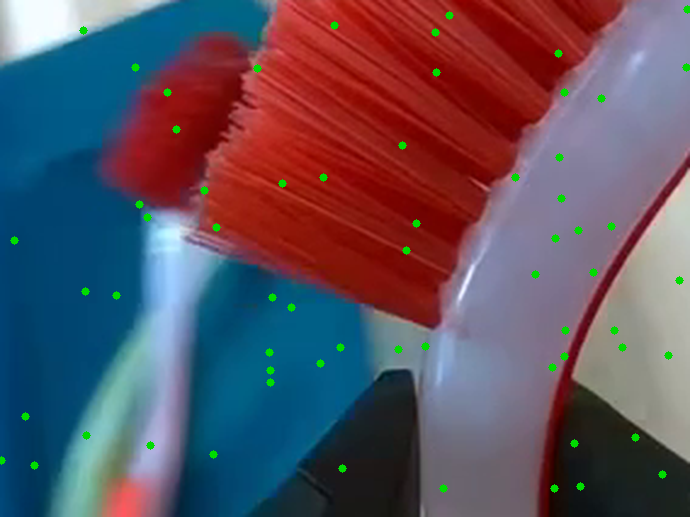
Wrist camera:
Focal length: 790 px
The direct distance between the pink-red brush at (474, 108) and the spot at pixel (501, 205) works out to 0.4 inches.
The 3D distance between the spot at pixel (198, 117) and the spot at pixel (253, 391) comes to 4.6 inches.
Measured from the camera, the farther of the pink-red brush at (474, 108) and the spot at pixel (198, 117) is the spot at pixel (198, 117).
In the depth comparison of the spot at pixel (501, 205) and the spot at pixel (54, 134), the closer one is the spot at pixel (501, 205).
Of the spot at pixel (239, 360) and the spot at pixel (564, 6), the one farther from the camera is the spot at pixel (239, 360).
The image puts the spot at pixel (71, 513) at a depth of 12.8 inches.
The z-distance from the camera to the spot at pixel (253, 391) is 12.8 inches.
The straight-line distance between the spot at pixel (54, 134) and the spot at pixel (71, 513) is 6.5 inches.
